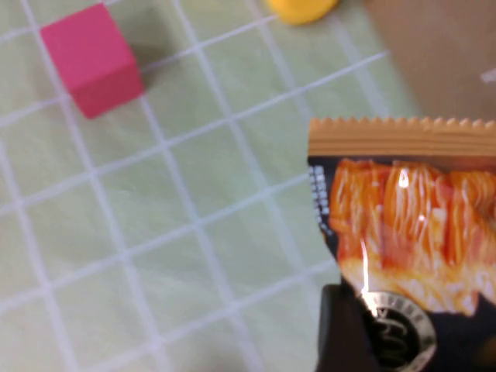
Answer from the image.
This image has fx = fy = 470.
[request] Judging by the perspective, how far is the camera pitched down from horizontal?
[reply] approx. 75 deg
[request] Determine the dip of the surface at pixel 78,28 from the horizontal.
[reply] approx. 5 deg
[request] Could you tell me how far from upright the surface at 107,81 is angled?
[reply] approx. 5 deg
